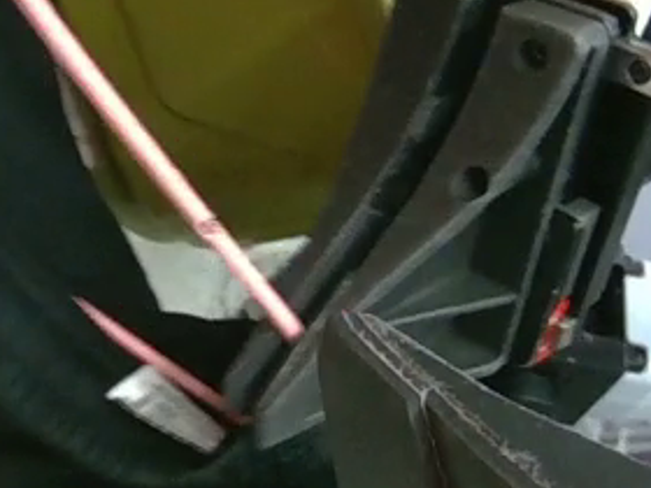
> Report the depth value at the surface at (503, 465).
9.4 centimetres
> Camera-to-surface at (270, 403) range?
25.0 centimetres
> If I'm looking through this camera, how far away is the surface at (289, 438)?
26.5 centimetres
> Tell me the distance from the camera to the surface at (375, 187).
26.4 centimetres
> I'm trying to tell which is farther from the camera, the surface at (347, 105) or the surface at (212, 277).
The surface at (212, 277)
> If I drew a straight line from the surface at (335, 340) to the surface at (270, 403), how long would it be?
10.7 centimetres
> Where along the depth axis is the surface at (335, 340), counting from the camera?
14.8 centimetres
